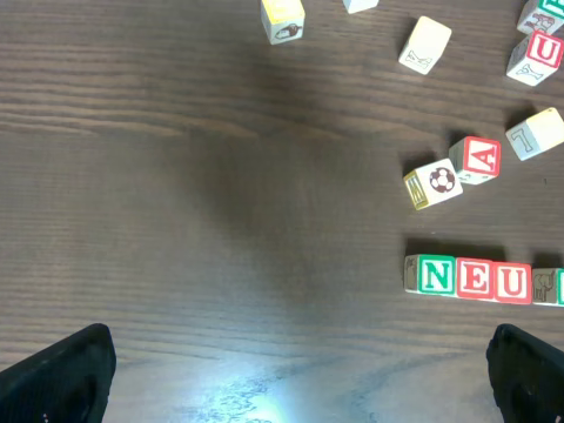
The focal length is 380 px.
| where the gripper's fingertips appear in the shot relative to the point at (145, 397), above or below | above |
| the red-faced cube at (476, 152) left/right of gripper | right |
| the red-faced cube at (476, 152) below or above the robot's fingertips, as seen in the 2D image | above |
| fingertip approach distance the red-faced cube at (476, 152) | 225mm |
